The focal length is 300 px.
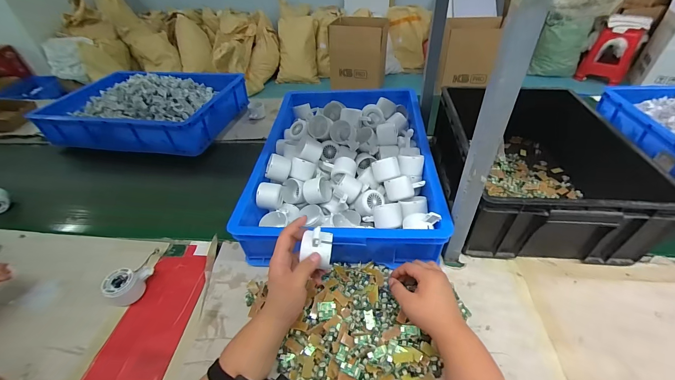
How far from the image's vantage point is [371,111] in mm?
813

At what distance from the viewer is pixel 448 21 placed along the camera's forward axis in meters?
0.703

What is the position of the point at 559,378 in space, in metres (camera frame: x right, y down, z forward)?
(0.339, 0.288, 0.452)

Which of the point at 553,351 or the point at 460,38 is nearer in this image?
the point at 553,351

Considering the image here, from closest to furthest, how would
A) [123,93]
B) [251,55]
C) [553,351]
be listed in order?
[553,351] → [123,93] → [251,55]

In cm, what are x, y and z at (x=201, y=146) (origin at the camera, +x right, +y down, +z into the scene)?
(-42.8, -13.6, 93.4)

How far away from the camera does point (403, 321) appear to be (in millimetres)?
498

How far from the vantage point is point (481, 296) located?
1.816 feet

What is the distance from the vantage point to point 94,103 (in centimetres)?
92.2

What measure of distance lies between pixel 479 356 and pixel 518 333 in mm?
139

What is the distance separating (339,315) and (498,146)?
1.203 feet

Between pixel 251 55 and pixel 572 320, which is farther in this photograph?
pixel 251 55

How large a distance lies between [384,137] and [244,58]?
2.182 m

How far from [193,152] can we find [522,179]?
995 millimetres

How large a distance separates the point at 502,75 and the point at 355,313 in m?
0.418

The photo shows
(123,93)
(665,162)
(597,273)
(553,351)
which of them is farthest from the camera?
(123,93)

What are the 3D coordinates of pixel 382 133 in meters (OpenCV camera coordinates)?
(0.112, -0.142, 0.745)

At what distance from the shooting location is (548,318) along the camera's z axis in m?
0.519

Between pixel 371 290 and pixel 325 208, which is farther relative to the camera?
pixel 325 208

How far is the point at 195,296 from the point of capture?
598 millimetres

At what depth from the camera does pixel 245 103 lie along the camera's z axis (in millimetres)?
1142

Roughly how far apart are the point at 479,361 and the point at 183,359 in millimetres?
482

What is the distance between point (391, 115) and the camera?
86.4 cm
